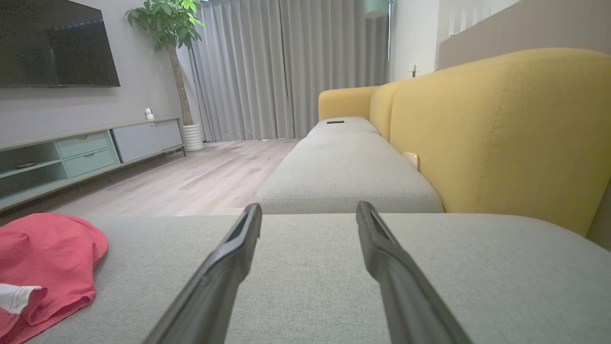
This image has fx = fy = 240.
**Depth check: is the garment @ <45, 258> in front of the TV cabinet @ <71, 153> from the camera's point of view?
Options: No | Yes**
Yes

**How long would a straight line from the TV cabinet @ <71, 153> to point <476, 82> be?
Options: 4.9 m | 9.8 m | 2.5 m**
2.5 m

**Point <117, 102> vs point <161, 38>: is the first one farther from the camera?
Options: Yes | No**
No

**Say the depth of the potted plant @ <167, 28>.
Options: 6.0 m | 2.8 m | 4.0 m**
2.8 m

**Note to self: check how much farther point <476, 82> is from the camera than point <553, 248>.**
0.2 m

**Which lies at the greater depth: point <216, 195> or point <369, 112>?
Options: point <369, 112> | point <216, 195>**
point <369, 112>

